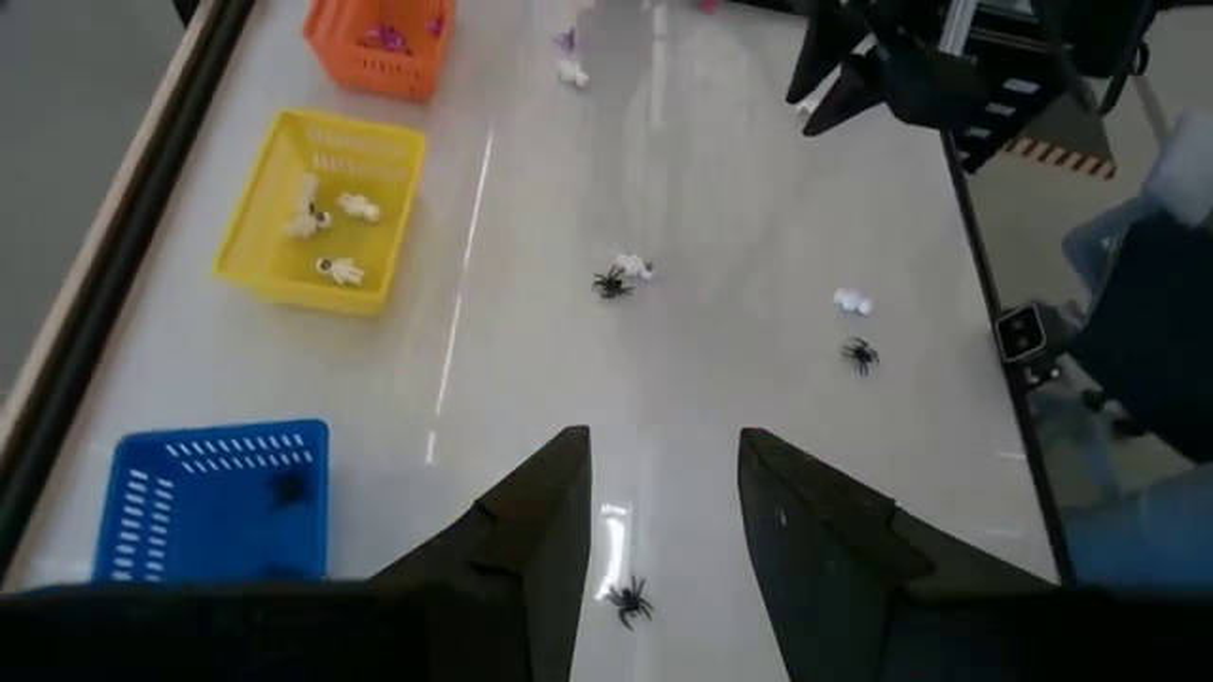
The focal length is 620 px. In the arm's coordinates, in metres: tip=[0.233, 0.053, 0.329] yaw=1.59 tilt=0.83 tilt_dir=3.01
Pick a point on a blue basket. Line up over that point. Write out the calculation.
Blue basket: pixel (217, 499)
Going straight down, the gripper lands at: (550, 600)
Offset right in the image ~ -0.217 m
Offset up in the image ~ 0.056 m
Image right, in the arm's axes = (cos(yaw), sin(yaw)) = (cos(1.59), sin(1.59)) = (-0.019, 1.000)
Image up, in the arm's axes = (-sin(yaw), cos(yaw)) = (-1.000, -0.019)
Move = offset right * image right + offset up * image up = -0.217 * (-0.019, 1.000) + 0.056 * (-1.000, -0.019) = (-0.052, -0.218) m
Goal = tip + move = (0.233, 0.053) + (-0.052, -0.218) = (0.181, -0.165) m
Distance to move = sqrt((-0.052)**2 + (-0.218)**2) = 0.224 m
Already lined up (within 0.02 m)? 0.224 >= 0.02, so no
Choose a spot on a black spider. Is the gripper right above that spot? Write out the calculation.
Black spider: pixel (609, 283)
Going straight down, the gripper lands at: (550, 600)
Offset right in the image ~ 0.039 m
Offset up in the image ~ 0.247 m
Image right, in the arm's axes = (cos(yaw), sin(yaw)) = (cos(1.59), sin(1.59)) = (-0.019, 1.000)
Image up, in the arm's axes = (-sin(yaw), cos(yaw)) = (-1.000, -0.019)
Move = offset right * image right + offset up * image up = 0.039 * (-0.019, 1.000) + 0.247 * (-1.000, -0.019) = (-0.248, 0.034) m
Goal = tip + move = (0.233, 0.053) + (-0.248, 0.034) = (-0.015, 0.087) m
Distance to move = sqrt((-0.248)**2 + 0.034**2) = 0.250 m
Lined up (within 0.02 m)? 0.250 >= 0.02, so no
